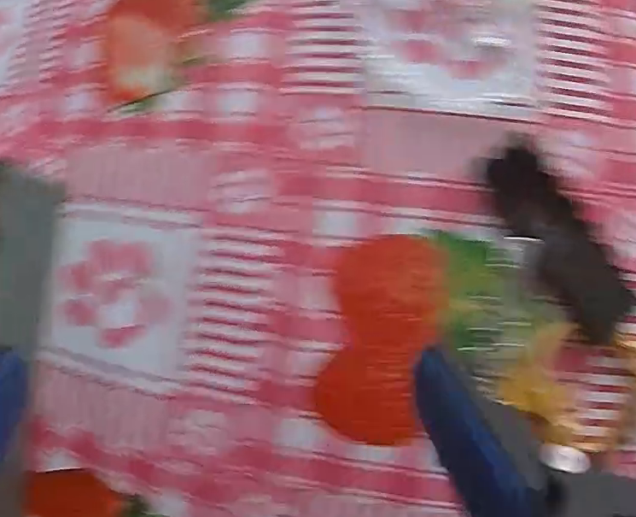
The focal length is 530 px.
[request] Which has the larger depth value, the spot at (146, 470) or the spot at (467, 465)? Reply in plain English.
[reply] The spot at (146, 470) is the more distant one.
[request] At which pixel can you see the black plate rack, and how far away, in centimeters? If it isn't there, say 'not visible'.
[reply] not visible
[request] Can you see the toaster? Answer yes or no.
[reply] no
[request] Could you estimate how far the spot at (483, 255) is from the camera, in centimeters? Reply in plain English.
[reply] That's 18.9 cm.
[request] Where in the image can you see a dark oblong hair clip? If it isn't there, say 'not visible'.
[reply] (556, 246)
